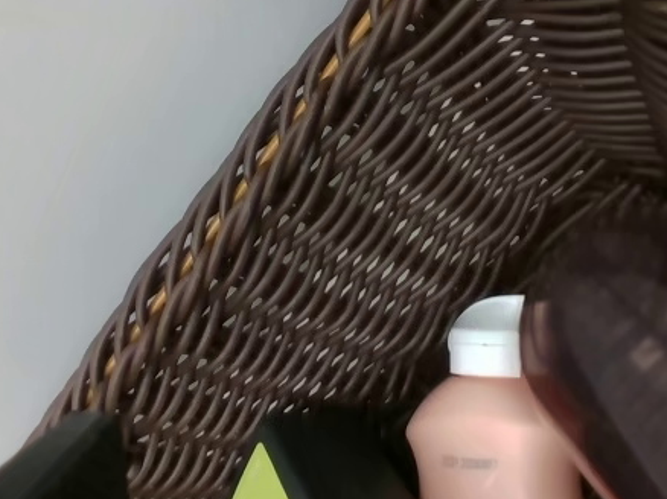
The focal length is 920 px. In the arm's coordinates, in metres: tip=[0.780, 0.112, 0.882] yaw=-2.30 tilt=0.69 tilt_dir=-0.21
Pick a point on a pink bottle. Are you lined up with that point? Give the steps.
Pink bottle: pixel (495, 483)
Going straight down, the gripper lands at: (572, 413)
Error right in the image ≈ -0.019 m
Error up in the image ≈ -0.016 m
Image right, in the arm's axes = (cos(yaw), sin(yaw)) = (cos(-2.30), sin(-2.30)) = (-0.666, -0.746)
Image up, in the arm's axes = (-sin(yaw), cos(yaw)) = (0.746, -0.666)
Move = error right × image right + error up × image up = -0.019 × (-0.666, -0.746) + (-0.016) × (0.746, -0.666) = (0.001, 0.025) m
Target = tip + move = (0.780, 0.112) + (0.001, 0.025) = (0.781, 0.137) m
Length of the move = √(0.001² + 0.025²) = 0.025 m
Lined up (within 0.02 m)? 0.025 ≥ 0.02, so no
